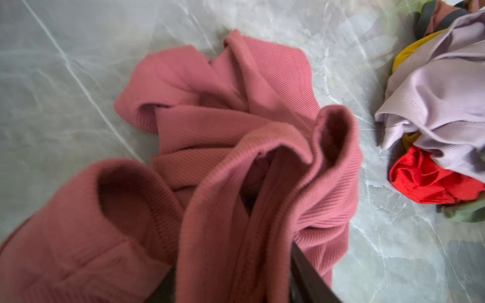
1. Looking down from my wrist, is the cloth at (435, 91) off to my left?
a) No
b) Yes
a
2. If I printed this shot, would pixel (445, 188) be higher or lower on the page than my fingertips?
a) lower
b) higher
b
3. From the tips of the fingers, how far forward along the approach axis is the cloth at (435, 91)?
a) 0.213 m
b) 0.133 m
b
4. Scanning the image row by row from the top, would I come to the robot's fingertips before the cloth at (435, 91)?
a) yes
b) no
b
